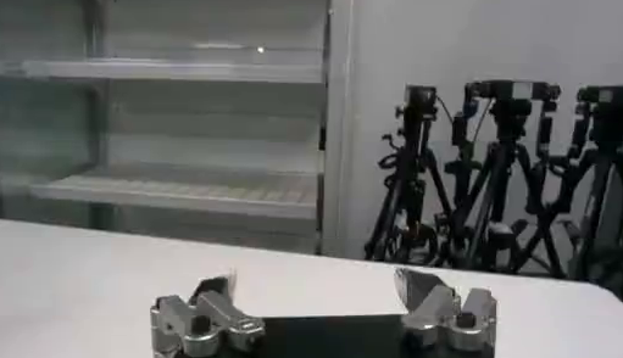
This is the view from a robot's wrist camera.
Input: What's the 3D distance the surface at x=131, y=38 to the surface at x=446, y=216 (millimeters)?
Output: 1276 millimeters
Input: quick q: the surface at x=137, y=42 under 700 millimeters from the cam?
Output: no
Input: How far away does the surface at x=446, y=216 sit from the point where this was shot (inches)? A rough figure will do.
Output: 47 inches
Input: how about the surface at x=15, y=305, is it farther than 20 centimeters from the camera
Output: yes
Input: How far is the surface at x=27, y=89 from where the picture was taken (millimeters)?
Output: 1241 millimeters
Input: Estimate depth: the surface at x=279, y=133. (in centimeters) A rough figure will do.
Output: 147 centimeters
